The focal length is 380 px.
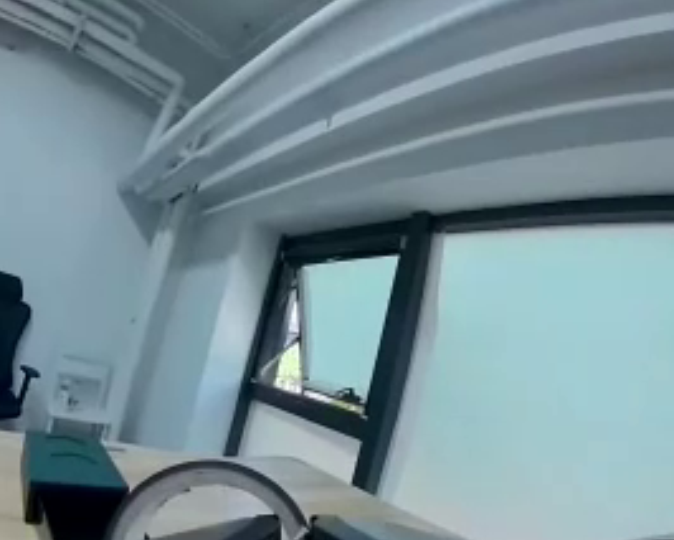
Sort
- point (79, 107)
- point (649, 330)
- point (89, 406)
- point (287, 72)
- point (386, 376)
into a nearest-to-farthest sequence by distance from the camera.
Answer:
point (649, 330), point (287, 72), point (386, 376), point (89, 406), point (79, 107)

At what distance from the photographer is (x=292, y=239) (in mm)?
2275

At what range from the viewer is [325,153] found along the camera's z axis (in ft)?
5.896

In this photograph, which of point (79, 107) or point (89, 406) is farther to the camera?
point (79, 107)

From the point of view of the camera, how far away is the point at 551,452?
1.050 m

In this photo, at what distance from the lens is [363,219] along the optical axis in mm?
1859

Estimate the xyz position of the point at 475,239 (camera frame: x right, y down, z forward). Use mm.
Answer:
(557, -131, 1532)

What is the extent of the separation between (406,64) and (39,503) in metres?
1.399

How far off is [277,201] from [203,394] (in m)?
1.102

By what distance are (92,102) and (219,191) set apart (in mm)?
1322

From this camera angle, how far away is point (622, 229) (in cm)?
115.1

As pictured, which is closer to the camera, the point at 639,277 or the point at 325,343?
the point at 639,277

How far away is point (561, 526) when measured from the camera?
930 millimetres

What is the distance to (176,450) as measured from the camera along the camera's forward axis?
1.849 metres

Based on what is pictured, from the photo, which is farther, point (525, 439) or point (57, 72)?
point (57, 72)

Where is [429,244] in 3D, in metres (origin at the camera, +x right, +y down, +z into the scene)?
(0.390, -0.111, 1.620)

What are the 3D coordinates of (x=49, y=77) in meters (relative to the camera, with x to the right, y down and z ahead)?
(-2.040, -1.498, 2.286)

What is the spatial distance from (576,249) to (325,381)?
147.0 centimetres

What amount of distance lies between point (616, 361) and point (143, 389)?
2.730 metres

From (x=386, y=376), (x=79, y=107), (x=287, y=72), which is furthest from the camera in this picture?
(x=79, y=107)

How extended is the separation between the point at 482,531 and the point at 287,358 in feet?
4.833

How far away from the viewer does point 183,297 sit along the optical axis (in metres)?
2.437

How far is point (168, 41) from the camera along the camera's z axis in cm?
266.6
